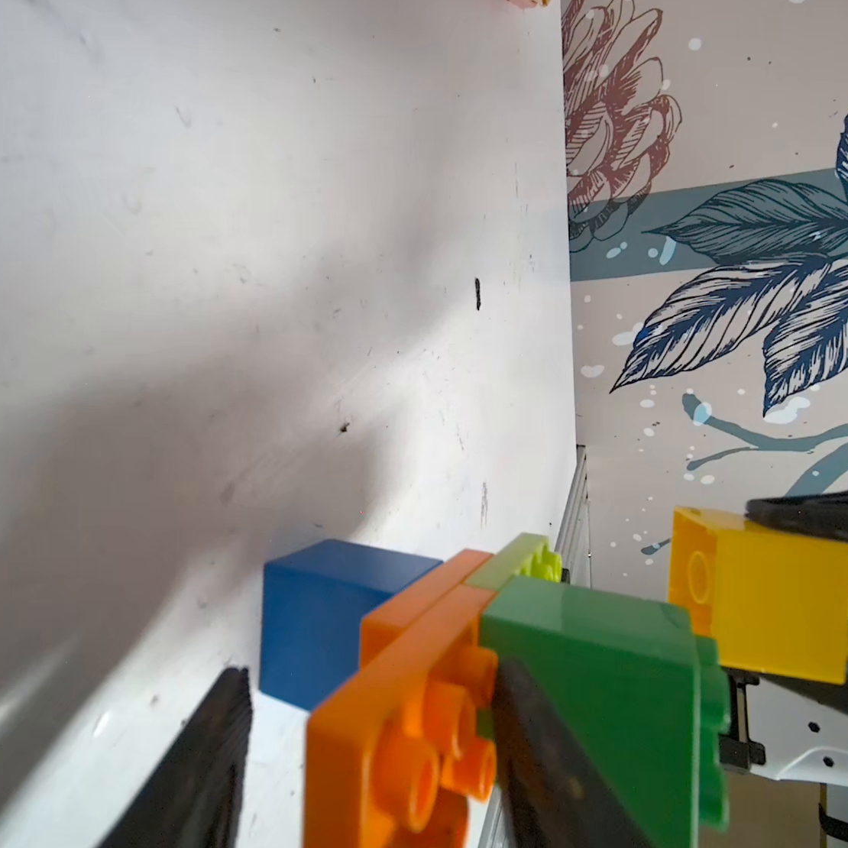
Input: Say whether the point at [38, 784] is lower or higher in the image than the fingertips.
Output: The point at [38, 784] is lower in the image.
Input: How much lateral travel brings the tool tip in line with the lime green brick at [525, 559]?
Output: Measured left/right from the fingertips, the lime green brick at [525, 559] sits 4.5 centimetres to the right.
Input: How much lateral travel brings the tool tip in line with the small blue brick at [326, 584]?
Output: Measured left/right from the fingertips, the small blue brick at [326, 584] sits 1.0 centimetres to the left.
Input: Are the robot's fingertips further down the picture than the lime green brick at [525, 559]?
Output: Yes.
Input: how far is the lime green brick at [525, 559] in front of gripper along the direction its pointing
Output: The fingertips would come level with the lime green brick at [525, 559] after a forward move of 4.8 centimetres.
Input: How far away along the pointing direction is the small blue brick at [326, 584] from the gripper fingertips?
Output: The gripper's remaining advance to be level with the small blue brick at [326, 584] is 3.2 centimetres.
